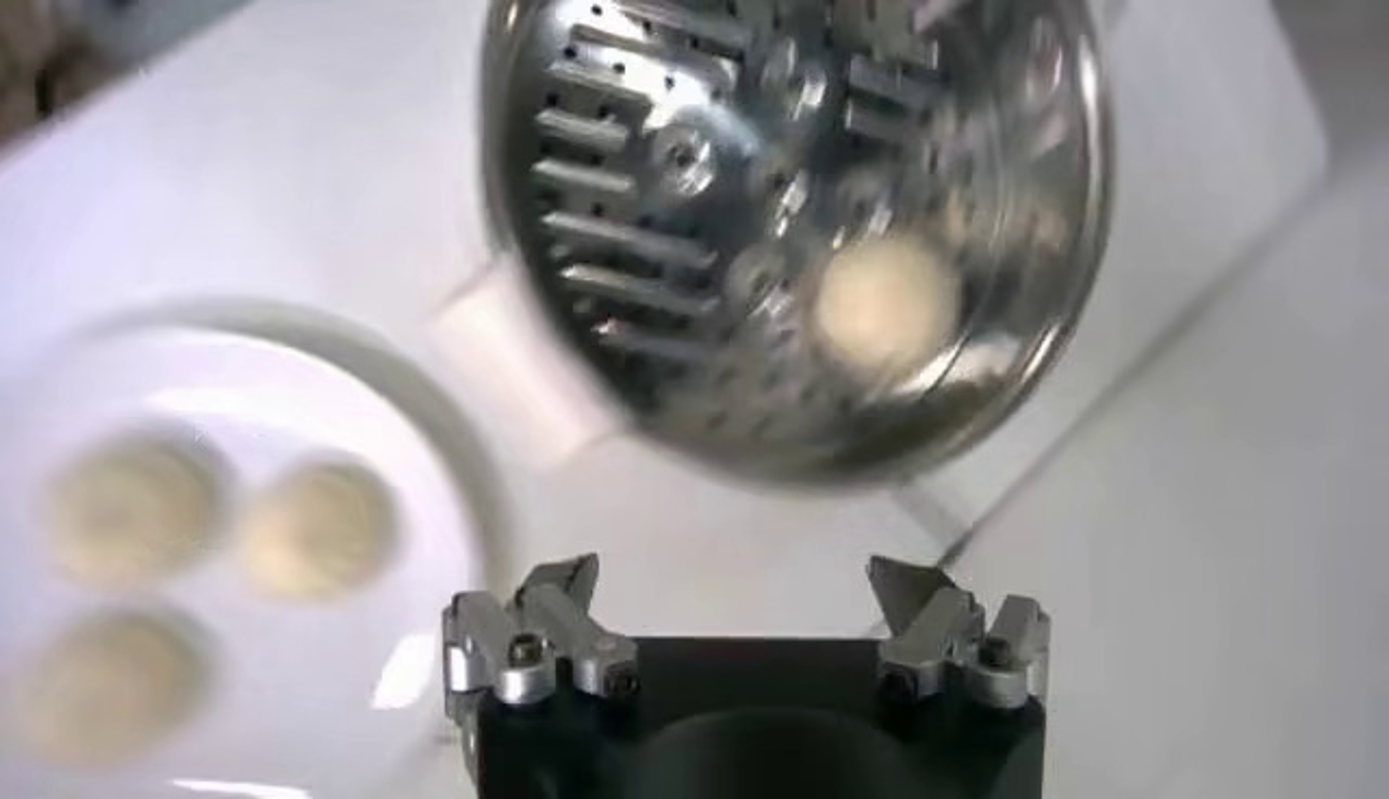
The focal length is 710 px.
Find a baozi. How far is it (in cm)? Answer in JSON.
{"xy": [880, 307], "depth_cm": 34.8}
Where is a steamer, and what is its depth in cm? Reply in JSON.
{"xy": [652, 196], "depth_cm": 34.8}
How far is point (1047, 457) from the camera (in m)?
0.604
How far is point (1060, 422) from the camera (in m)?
0.610
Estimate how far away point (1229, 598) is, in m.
0.669
